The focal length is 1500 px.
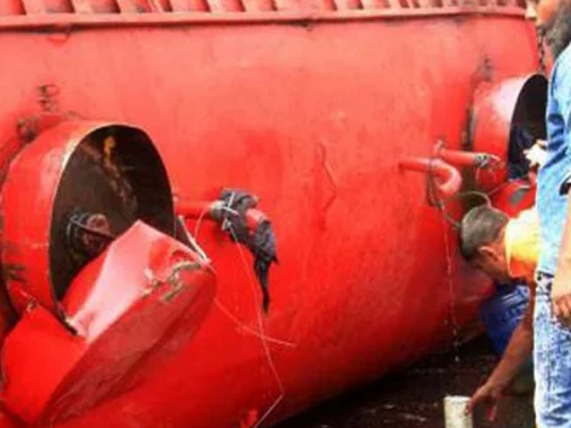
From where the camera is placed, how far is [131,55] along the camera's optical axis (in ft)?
14.7

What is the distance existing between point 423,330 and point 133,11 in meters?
2.35

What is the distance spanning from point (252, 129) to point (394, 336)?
152 cm

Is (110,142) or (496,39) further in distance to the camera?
(496,39)

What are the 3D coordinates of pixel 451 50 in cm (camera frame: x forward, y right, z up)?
(621, 68, 67)

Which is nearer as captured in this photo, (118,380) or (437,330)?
(118,380)

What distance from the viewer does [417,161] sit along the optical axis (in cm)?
581

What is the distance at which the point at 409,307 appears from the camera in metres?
6.11

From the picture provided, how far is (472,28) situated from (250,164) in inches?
74.8

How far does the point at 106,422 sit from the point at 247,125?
43.3 inches

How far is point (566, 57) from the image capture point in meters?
3.95

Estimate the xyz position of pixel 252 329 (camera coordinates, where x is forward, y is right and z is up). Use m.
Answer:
(5.00, -0.11, -0.39)

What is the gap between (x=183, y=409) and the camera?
190 inches

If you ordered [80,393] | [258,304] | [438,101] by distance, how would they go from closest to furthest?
1. [80,393]
2. [258,304]
3. [438,101]

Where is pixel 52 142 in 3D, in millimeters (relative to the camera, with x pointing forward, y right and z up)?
(3999, -624, 192)

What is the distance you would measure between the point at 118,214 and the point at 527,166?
256 centimetres

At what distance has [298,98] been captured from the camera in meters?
5.19

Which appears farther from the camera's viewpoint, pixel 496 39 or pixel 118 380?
pixel 496 39

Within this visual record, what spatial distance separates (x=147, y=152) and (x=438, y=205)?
2.00 metres

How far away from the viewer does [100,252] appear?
13.3 ft

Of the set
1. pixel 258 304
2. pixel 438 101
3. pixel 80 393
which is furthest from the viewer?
pixel 438 101

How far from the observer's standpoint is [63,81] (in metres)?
4.24

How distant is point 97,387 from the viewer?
4116 millimetres
